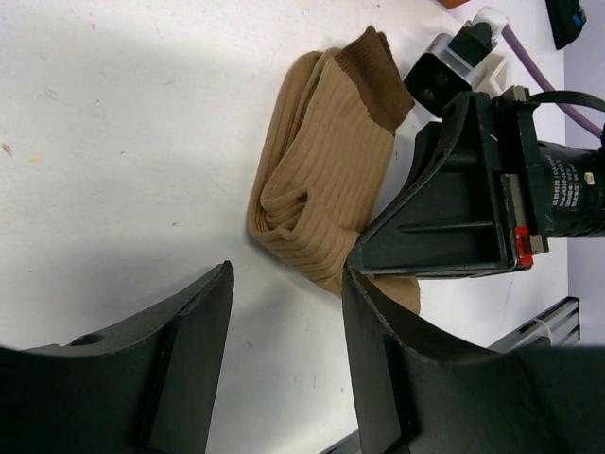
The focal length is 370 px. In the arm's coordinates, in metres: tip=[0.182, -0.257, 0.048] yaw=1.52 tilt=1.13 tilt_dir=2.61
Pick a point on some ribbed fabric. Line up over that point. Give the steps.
Ribbed fabric: pixel (343, 99)
Spot straight below the gripper: (235, 268)
Gap right in the image ≈ 0.050 m
Gap up in the image ≈ 0.091 m
Image right, in the arm's axes = (cos(yaw), sin(yaw)) = (cos(1.52), sin(1.52)) = (0.051, 0.999)
Image up, in the arm's axes = (-sin(yaw), cos(yaw)) = (-0.999, 0.051)
Move = gap right × image right + gap up × image up = 0.050 × (0.051, 0.999) + 0.091 × (-0.999, 0.051) = (-0.088, 0.055) m
Target = tip + move = (0.182, -0.257) + (-0.088, 0.055) = (0.094, -0.202) m
Distance to move = √((-0.088)² + 0.055²) = 0.104 m
Already lined up (within 0.02 m)? 0.104 ≥ 0.02, so no
